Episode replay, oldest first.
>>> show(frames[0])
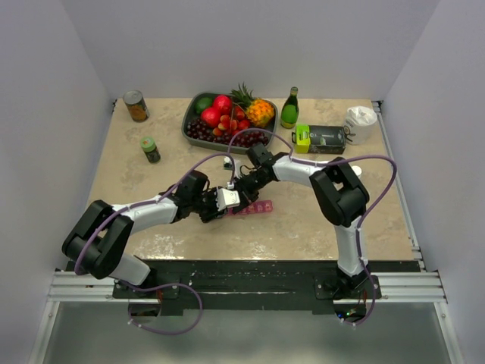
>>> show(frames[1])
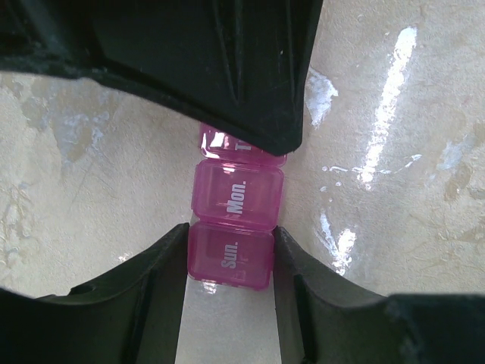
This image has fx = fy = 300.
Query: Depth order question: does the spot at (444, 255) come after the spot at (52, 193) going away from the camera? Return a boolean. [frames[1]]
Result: False
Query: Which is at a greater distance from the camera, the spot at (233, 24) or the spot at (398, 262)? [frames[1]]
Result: The spot at (398, 262).
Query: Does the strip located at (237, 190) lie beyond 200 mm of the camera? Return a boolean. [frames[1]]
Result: False
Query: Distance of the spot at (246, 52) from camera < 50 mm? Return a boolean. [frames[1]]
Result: False
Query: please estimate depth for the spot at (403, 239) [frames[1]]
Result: Maybe 144 mm.
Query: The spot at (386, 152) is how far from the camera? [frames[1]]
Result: Around 142 mm.
